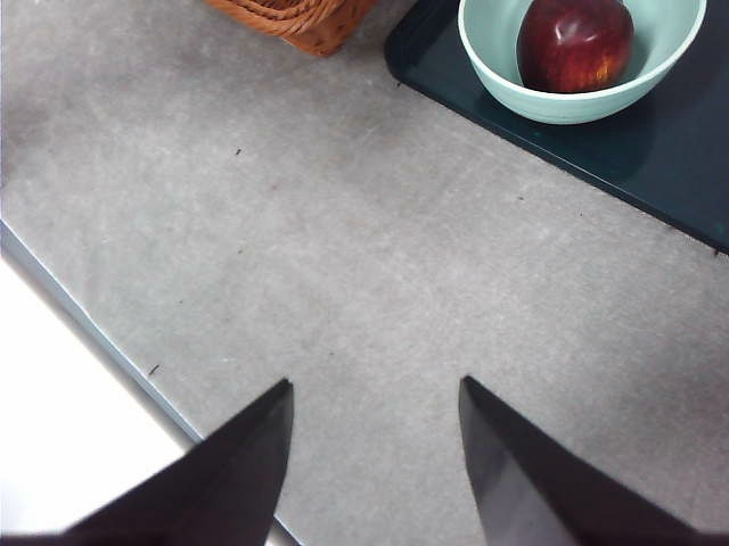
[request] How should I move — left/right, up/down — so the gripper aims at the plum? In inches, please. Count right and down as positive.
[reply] (4.1, -3.4)
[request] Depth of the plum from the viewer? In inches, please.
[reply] 10.4
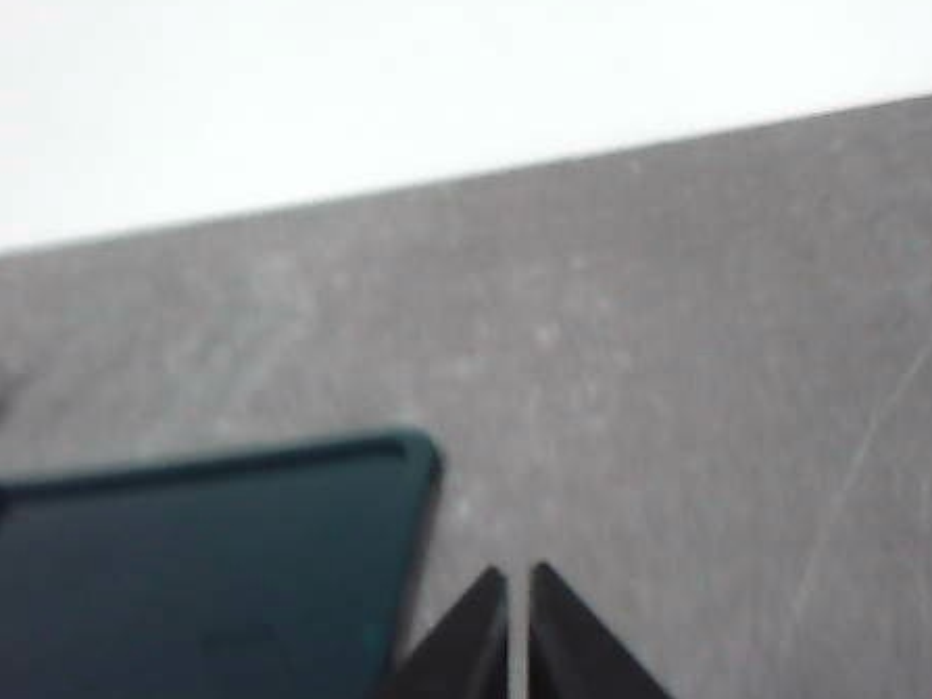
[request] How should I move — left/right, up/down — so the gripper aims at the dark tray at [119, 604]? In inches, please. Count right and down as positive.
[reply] (-5.8, 5.4)
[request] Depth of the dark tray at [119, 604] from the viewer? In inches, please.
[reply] 14.0
